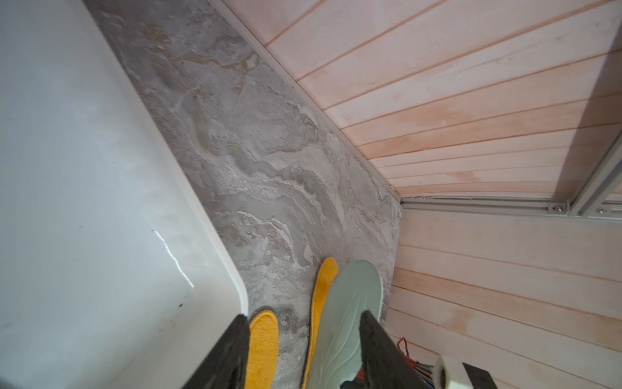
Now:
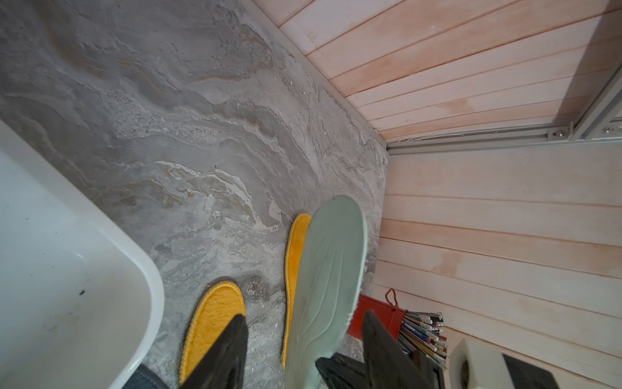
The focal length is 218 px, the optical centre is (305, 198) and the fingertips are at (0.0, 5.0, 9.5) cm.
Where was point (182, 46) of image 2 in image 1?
[263, 131]
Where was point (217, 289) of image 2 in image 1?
[261, 316]
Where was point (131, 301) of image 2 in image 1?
[222, 316]
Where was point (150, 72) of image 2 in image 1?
[243, 150]
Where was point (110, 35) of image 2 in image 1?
[225, 128]
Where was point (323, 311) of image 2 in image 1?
[349, 343]
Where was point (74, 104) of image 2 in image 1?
[200, 173]
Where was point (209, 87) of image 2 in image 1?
[275, 158]
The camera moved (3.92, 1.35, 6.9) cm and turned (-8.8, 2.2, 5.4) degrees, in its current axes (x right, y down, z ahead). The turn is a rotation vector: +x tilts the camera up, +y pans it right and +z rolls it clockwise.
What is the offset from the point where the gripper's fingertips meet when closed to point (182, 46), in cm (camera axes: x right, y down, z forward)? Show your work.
In image 1: (263, 131)
Lens distortion: small
Without the rotation = (263, 131) rotated by (8.8, -2.2, -5.4) degrees = (243, 97)
Parallax in x = 243 - 182 = 61 px
Pixels from centre = 243 - 305 = -62 px
Depth = (focal length * move right - pixels from centre * move ahead) / parallax = (218 * 3.92 - (-62) * 6.9) / 61 = (854.56 - (-427.8)) / 61 = 1282.36 / 61 = 21.0 cm
Right of the camera ~ -11.8 cm
Down from the camera ~ -13.8 cm
Offset = (right, down, depth) - fingertips = (-11.8, -13.8, 21.0) - (0.0, 5.0, 9.5) = (-11.8, -18.8, 11.5) cm
Is that point where the fingertips would close? no
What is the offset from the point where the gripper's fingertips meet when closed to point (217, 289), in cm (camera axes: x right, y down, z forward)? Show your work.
In image 1: (261, 316)
Lens distortion: small
Without the rotation = (261, 316) rotated by (8.8, -2.2, -5.4) degrees = (265, 280)
Parallax in x = 265 - 217 = 48 px
Pixels from centre = 265 - 305 = -40 px
Depth = (focal length * move right - pixels from centre * move ahead) / parallax = (218 * 3.92 - (-40) * 6.9) / 48 = (854.56 - (-276)) / 48 = 1130.56 / 48 = 23.6 cm
Right of the camera ~ -9.5 cm
Down from the camera ~ 9.2 cm
Offset = (right, down, depth) - fingertips = (-9.5, 9.2, 23.6) - (0.0, 5.0, 9.5) = (-9.5, 4.2, 14.1) cm
Is that point where the fingertips would close? no
